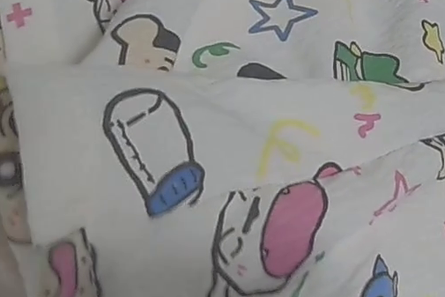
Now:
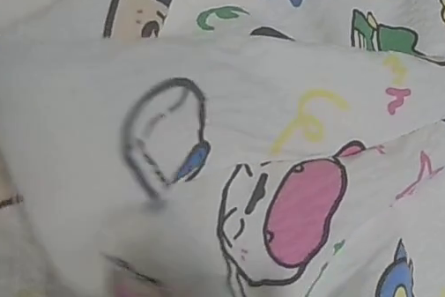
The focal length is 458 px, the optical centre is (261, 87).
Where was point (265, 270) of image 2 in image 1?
[259, 282]
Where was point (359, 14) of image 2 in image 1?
[341, 45]
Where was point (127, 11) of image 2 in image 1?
[134, 62]
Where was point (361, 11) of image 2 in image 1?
[344, 42]
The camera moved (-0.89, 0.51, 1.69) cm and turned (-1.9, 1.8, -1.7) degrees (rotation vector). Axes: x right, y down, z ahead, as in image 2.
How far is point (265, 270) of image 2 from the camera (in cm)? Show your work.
Match in image 1: (259, 282)
Lens distortion: too large to triangulate
Estimated depth ~ 11.0 cm
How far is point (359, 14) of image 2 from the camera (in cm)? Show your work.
Match in image 1: (341, 45)
Lens distortion: small
With the camera's turn undone = (341, 45) rotated by (1.9, -1.8, 1.7) degrees = (328, 32)
Disparity in x = 328 - 359 = -31 px
Pixels from centre = 328 - 261 = 67 px
Depth = (focal length * move right - pixels from centre * move ahead) / disparity = (458 * (-0.89) - 67 * 1.69) / (-31) = (-407.62 - 113.23) / (-31) = -520.85 / (-31) = 16.8 cm
